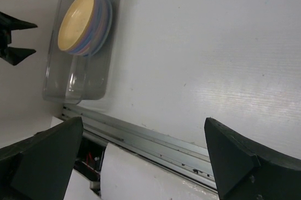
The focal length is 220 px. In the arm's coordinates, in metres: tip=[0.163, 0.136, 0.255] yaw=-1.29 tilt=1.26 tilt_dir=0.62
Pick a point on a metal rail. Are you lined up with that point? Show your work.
Metal rail: at (151, 142)
Going straight down, the gripper lands at: (265, 135)
Gap right in the image ≈ -0.237 m
Gap up in the image ≈ -0.006 m
Image right, in the arm's axes = (cos(yaw), sin(yaw)) = (cos(-1.29), sin(-1.29)) = (0.277, -0.961)
Image up, in the arm's axes = (-sin(yaw), cos(yaw)) = (0.961, 0.277)
Move = gap right * image right + gap up * image up = -0.237 * (0.277, -0.961) + (-0.006) * (0.961, 0.277) = (-0.071, 0.226) m
Goal = tip + move = (0.163, 0.136) + (-0.071, 0.226) = (0.092, 0.362) m
Distance to move = sqrt((-0.071)^2 + 0.226^2) = 0.237 m
Lined up (within 0.02 m)? 0.237 >= 0.02, so no
